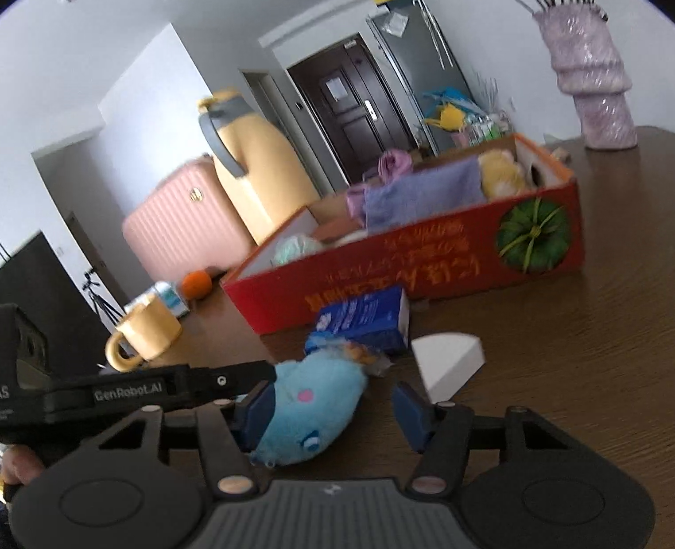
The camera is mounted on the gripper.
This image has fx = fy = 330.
Operator: What's the depth to the white wedge located at 448,363, in cm? Format: JSON
Robot: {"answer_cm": 16.7}
Operator: What distance is there between the yellow plush located at 502,173 and the white wedge located at 448,363, in cm? Format: JSON
Robot: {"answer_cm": 23.2}
Operator: Work out how far the spot at pixel 485,219 is from the camera's viewpoint. Use cm. Format: JSON
Robot: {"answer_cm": 20.5}
Operator: How far is the spot at pixel 208,265 to the spot at pixel 403,420, in cm? Format: JSON
Robot: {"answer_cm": 62.1}
Operator: how far the spot at pixel 485,219 from the spot at pixel 354,112
Use cm. Format: JSON
Robot: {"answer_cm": 471.7}
Operator: how much farther is the spot at pixel 208,265 compared to the spot at pixel 254,346
Use cm. Format: JSON
Robot: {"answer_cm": 32.0}
Operator: What's the distance from my viewpoint to the yellow plush located at 502,173, in cm? Format: JSON
Robot: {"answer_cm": 30.1}
